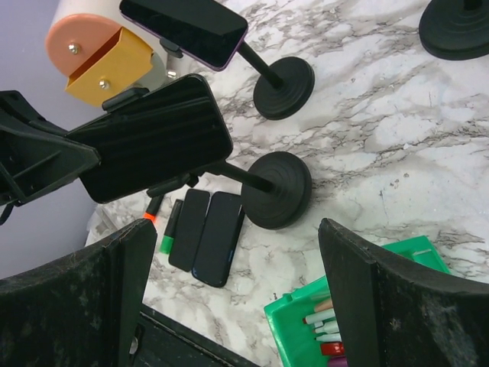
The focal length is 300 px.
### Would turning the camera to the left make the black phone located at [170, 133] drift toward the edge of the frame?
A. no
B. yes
A.

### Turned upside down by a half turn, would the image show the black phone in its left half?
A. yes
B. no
B.

